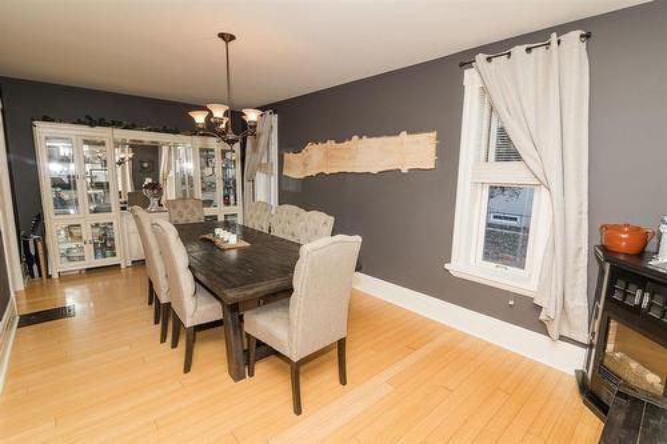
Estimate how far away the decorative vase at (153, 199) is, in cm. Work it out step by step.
Edges: (152, 189), (152, 212)
Actual size ≈ 33.4 cm
Apparent size = 212 - 189 = 23 px
Focal length ≈ 310 px
Depth = focal length · actual size / apparent size = 310 · 33.4 / 23 = 450.2 cm
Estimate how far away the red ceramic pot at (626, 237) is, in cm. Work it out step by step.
Edges: (599, 229), (653, 235)
Actual size ≈ 31.3 cm
Apparent size = √((653 - 599)² + (235 - 229)²) = 54 px
Depth = focal length · actual size / apparent size = 310 · 31.3 / 54 = 179.7 cm
